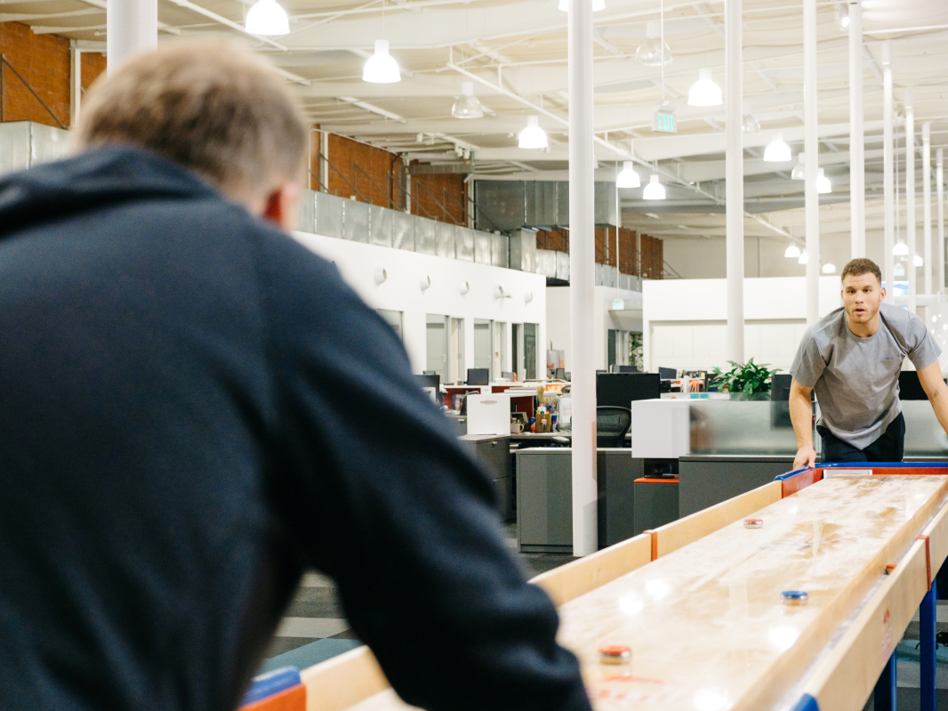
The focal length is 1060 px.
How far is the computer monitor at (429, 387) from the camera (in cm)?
1135.9
